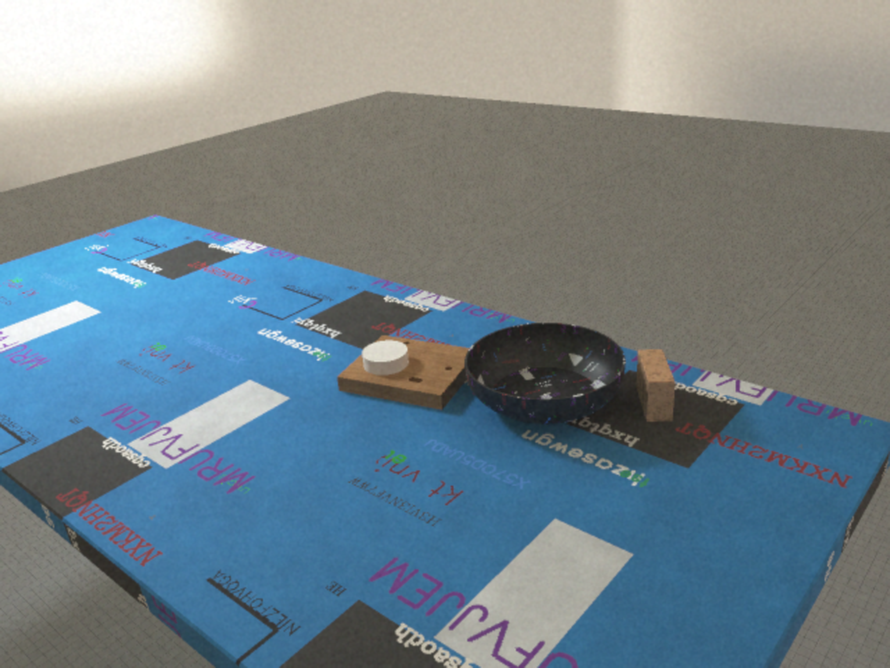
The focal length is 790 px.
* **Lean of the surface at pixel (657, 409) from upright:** 0 degrees
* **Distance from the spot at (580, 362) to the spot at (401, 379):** 18 centimeters
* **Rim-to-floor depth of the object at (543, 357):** 4 centimeters
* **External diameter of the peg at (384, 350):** 5 centimeters
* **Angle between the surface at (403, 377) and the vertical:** 87 degrees
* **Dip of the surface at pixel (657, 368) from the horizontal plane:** 0 degrees
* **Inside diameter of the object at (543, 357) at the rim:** 15 centimeters
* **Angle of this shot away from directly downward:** 63 degrees
